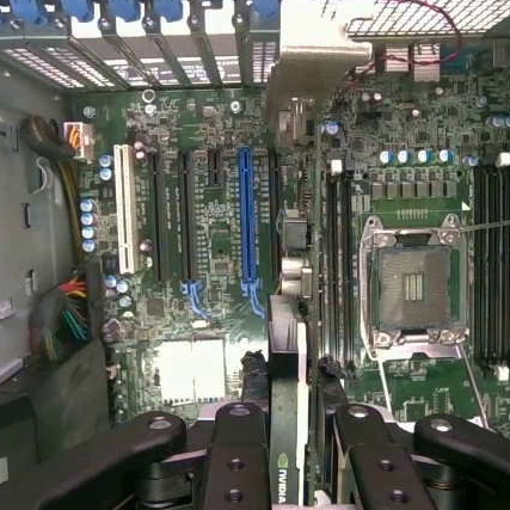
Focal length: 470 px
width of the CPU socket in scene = 7.6 centimetres
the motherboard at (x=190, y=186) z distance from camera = 32.4 centimetres
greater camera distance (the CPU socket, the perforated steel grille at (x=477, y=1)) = the CPU socket
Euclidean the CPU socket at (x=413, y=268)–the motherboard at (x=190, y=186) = 16.6 centimetres
